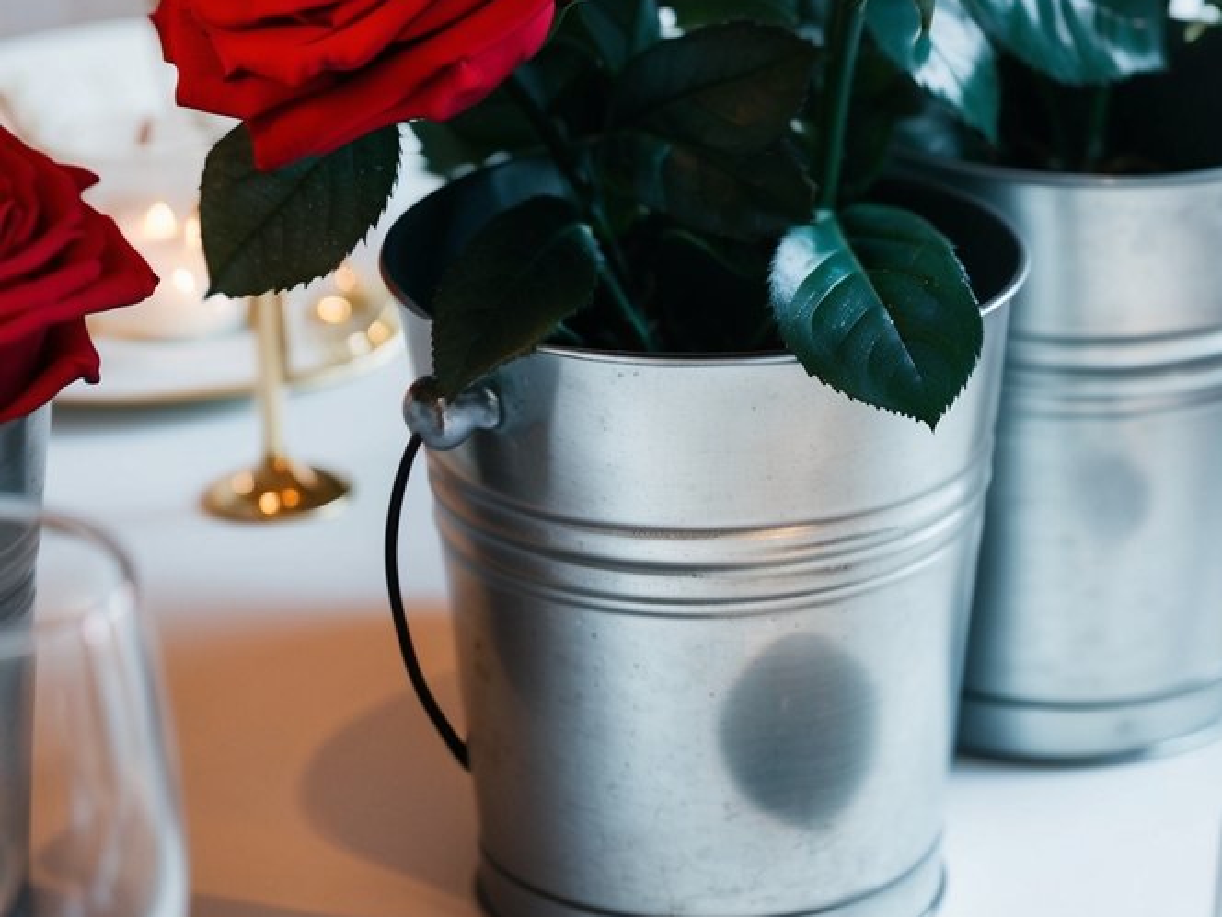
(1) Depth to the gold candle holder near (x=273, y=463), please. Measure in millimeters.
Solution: 1263 millimetres.
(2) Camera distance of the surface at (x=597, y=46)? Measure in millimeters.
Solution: 1102 millimetres.
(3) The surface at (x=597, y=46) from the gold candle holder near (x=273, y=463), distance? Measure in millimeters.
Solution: 225 millimetres.
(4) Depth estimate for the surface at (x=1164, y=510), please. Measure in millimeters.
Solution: 1141 millimetres.
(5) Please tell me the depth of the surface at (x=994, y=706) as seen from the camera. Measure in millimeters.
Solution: 1159 millimetres.
